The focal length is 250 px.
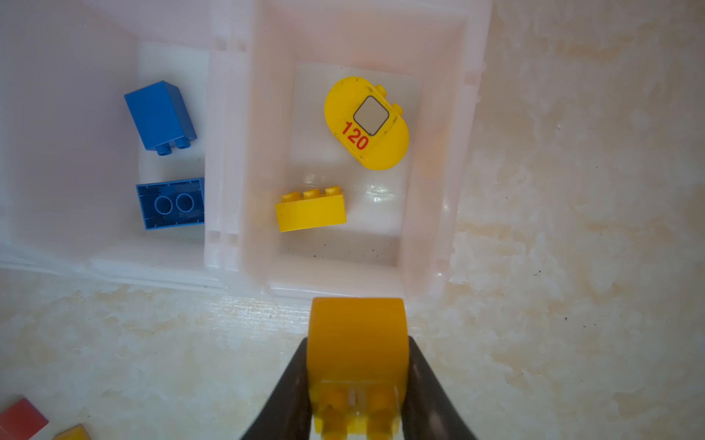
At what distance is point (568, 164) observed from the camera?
0.660 feet

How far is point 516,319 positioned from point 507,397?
0.240 feet

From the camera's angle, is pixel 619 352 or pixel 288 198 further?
pixel 619 352

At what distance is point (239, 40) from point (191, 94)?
10.7 centimetres

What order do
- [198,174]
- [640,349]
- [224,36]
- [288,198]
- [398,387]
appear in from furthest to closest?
[640,349], [198,174], [288,198], [224,36], [398,387]

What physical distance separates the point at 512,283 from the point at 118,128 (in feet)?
1.093

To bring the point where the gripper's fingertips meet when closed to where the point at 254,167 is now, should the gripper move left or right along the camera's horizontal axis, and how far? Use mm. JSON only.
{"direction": "left", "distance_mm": 53}

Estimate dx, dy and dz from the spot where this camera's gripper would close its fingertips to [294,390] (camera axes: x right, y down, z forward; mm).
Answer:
(-16, -4, -27)

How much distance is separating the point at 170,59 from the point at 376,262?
0.221 meters

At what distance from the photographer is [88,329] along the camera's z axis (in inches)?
8.76

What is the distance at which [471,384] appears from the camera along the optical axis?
22.9 cm

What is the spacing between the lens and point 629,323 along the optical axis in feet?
0.723

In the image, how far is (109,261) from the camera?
167mm

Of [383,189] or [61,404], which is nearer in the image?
[383,189]

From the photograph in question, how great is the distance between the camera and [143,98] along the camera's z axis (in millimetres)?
177

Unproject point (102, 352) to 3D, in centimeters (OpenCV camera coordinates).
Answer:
(-23.2, 12.2, 22.5)

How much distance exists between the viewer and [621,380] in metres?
0.228

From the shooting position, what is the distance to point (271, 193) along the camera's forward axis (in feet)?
0.533

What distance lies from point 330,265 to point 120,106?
19.0 cm

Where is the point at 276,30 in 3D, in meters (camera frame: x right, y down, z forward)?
(-0.045, -0.095, 0.139)

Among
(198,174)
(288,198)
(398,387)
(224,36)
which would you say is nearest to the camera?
(398,387)

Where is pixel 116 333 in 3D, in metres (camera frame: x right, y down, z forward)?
(-0.217, 0.105, 0.223)

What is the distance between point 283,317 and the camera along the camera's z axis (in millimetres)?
221

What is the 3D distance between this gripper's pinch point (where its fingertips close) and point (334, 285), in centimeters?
7.9

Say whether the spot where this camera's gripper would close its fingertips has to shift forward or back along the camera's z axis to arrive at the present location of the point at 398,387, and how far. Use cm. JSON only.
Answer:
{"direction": "back", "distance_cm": 2.2}

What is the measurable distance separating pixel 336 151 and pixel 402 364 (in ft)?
0.508
